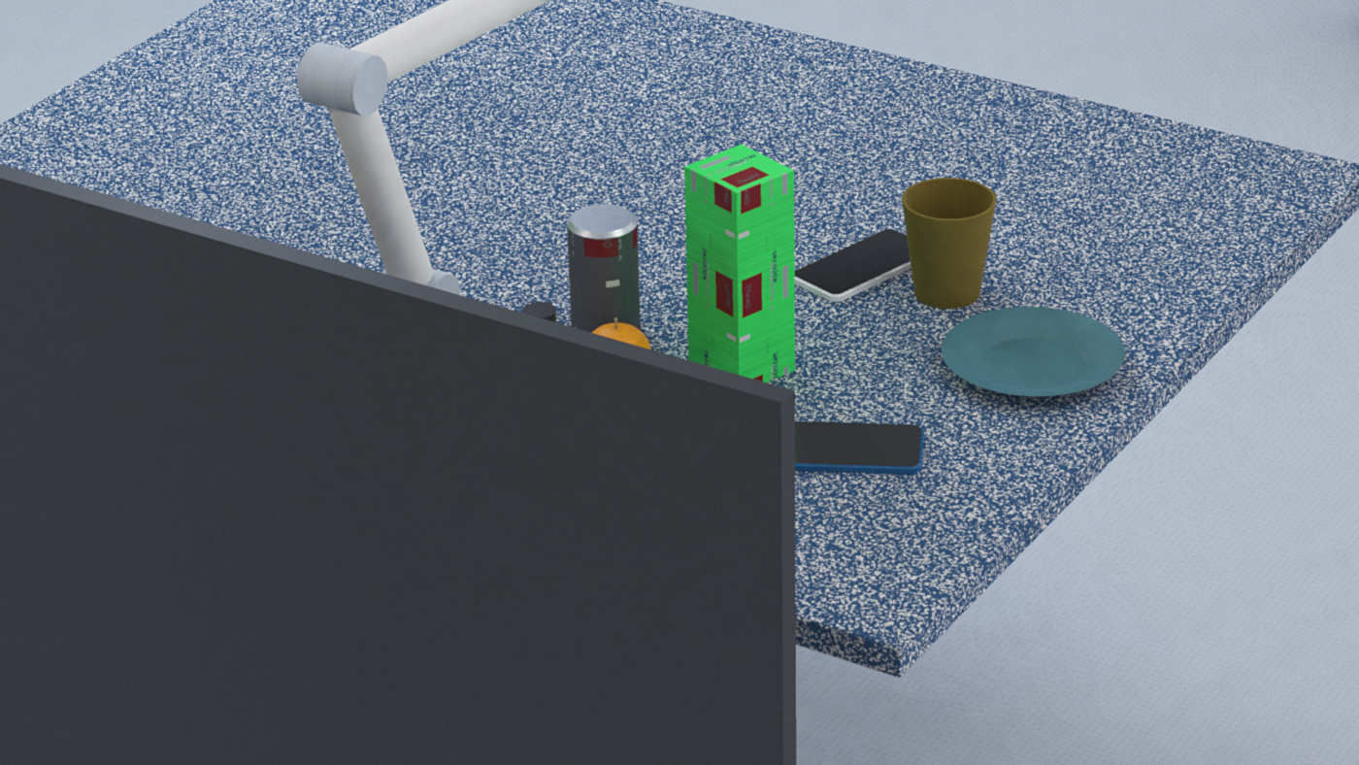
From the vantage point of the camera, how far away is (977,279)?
3.56 metres

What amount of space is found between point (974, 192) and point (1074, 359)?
21.0 cm

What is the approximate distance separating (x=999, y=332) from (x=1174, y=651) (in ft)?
3.10

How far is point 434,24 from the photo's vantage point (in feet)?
10.75

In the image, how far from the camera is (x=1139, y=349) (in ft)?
11.44

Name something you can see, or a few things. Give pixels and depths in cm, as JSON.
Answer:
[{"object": "cup", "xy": [947, 239], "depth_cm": 351.1}, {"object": "can", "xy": [603, 267], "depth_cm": 346.1}]

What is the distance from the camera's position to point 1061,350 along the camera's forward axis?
3.48 metres

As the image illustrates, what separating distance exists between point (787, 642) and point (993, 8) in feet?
10.50

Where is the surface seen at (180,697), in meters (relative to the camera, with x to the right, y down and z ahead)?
(-0.436, 0.275, 3.248)

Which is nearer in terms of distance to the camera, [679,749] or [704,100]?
[679,749]

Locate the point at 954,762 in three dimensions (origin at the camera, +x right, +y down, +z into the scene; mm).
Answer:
(307, 423, 4149)

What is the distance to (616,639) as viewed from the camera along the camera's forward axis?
2930mm

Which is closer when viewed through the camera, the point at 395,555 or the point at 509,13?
the point at 395,555

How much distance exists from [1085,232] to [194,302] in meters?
1.05

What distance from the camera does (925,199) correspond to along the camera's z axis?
357.5 centimetres

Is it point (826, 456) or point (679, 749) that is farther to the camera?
point (826, 456)

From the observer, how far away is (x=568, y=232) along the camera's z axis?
3.47 m

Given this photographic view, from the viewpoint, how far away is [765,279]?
3.39m
